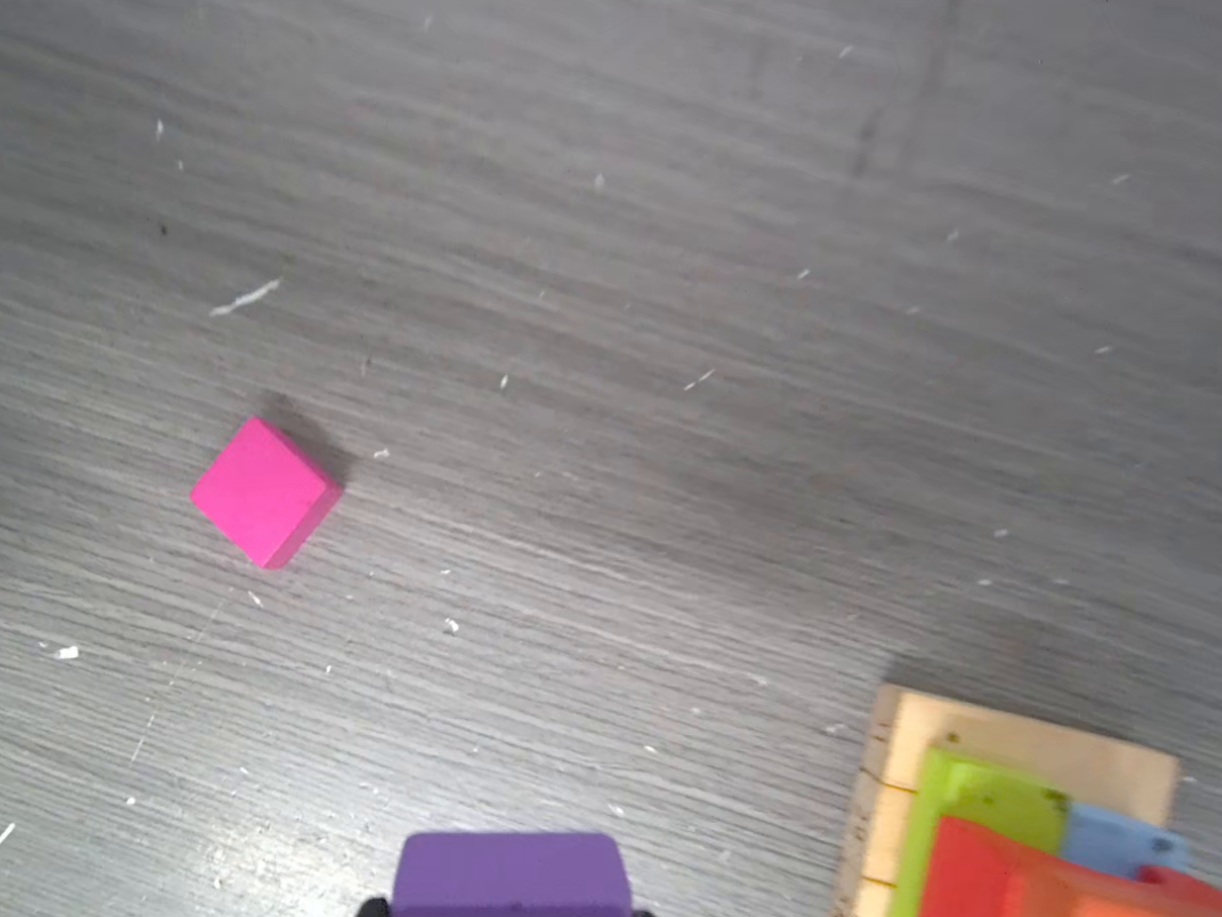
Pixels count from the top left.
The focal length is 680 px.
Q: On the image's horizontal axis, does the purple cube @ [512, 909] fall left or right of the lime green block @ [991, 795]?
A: left
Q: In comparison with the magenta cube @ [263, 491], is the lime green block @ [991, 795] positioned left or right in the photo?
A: right
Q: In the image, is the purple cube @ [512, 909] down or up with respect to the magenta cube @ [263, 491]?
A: down
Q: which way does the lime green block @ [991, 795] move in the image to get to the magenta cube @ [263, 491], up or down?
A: up
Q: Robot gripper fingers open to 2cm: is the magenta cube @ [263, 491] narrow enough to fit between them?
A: no
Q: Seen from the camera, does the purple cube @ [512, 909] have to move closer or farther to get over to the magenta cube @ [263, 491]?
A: farther
